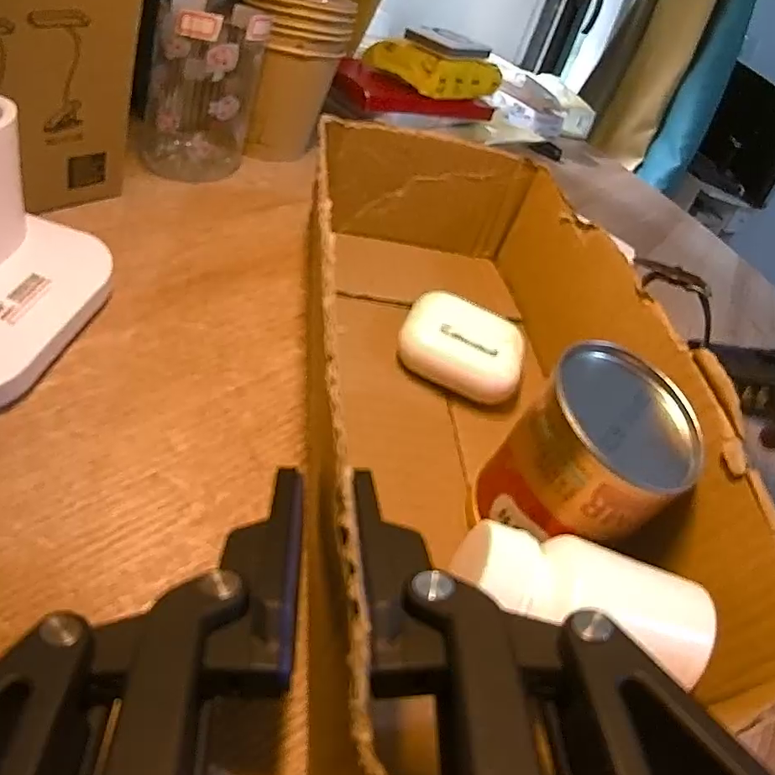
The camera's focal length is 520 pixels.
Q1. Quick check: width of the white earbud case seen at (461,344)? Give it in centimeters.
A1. 5.3 centimeters

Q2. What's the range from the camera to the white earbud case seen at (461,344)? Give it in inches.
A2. 7.7 inches

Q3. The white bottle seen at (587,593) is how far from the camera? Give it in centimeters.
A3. 9.7 centimeters

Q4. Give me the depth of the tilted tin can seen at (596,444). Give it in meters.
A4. 0.115 meters

